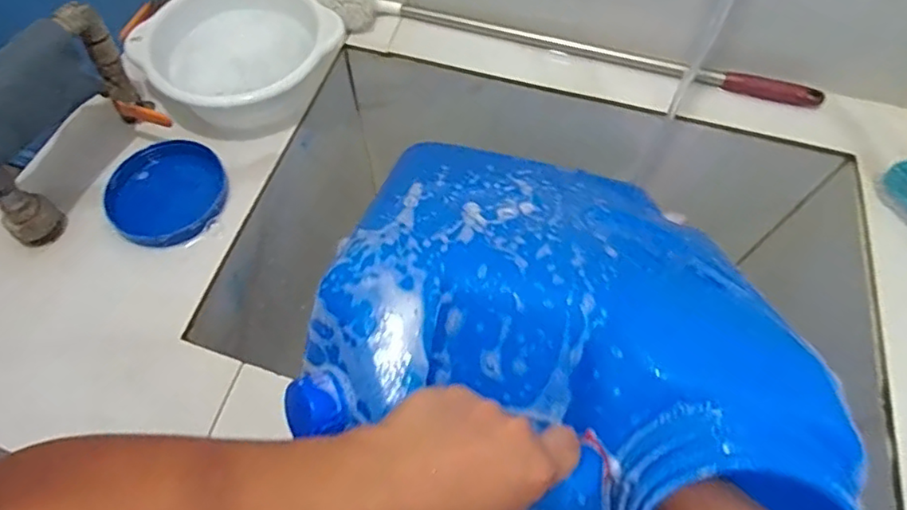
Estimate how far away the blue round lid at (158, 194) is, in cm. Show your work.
Edges: (103, 195), (228, 195)
Actual size: about 13.1 cm
Size in pixels = 228 - 103 = 125 px
Focal length: about 600 px
Depth = focal length * actual size / size in pixels = 600 * 13.1 / 125 = 62.9 cm
